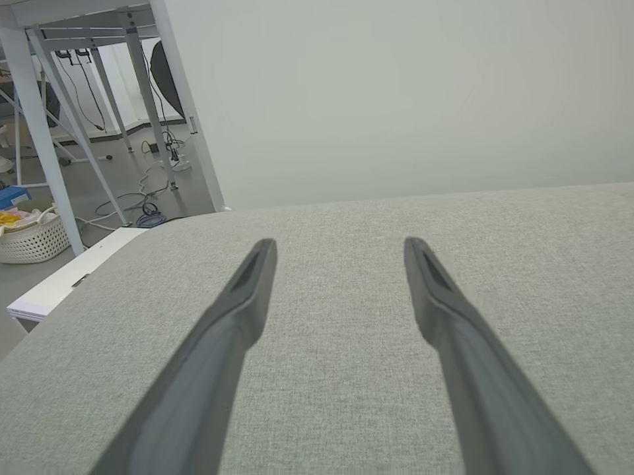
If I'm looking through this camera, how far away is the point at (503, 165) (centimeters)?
64.2 cm.
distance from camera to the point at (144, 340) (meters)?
0.288 m.
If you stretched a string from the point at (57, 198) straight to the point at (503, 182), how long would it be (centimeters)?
123.5 cm.
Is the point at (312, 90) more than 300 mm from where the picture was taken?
Yes.
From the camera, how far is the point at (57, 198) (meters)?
0.980 m.
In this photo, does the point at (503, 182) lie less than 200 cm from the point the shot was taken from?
Yes.
